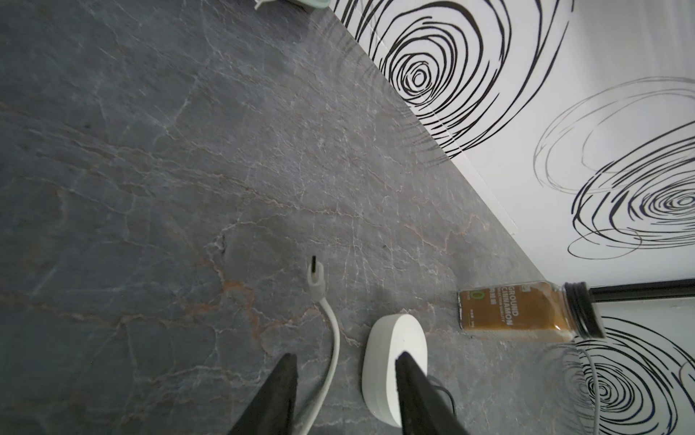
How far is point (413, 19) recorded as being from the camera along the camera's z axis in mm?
295

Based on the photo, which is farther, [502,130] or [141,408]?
[502,130]

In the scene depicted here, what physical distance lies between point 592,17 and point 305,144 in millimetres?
351

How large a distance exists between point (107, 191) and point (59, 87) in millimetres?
44

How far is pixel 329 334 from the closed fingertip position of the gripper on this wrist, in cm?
5.6

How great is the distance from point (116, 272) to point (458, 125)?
1.401 feet

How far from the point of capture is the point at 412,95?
14.13 inches

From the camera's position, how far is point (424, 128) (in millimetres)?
343

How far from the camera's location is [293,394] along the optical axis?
0.281 ft

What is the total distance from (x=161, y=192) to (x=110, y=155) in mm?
22

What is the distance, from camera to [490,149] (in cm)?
40.7

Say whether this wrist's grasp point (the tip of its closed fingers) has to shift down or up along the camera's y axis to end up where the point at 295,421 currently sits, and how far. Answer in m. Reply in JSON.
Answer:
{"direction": "down", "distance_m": 0.044}

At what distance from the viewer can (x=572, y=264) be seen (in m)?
0.604

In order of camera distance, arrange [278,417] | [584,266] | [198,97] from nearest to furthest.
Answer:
[278,417]
[198,97]
[584,266]

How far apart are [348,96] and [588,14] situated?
281 millimetres

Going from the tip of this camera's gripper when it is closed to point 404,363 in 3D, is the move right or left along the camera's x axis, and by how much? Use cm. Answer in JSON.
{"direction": "right", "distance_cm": 2.0}

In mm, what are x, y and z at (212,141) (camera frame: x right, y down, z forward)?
(-73, -41, 134)

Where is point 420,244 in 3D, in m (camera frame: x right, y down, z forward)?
(0.077, 0.023, 0.249)

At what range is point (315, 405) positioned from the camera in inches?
5.14

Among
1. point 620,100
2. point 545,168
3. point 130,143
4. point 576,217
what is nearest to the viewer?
point 130,143

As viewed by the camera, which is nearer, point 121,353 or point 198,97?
point 121,353

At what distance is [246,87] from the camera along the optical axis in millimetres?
159

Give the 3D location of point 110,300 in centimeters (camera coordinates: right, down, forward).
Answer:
(-8.8, 2.8, 9.1)

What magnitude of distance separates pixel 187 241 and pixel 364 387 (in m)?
0.127

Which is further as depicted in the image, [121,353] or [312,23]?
[312,23]

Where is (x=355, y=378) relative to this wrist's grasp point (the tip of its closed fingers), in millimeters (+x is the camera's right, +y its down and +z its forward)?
(6, 42, 57)

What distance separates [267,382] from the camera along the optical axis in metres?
0.075
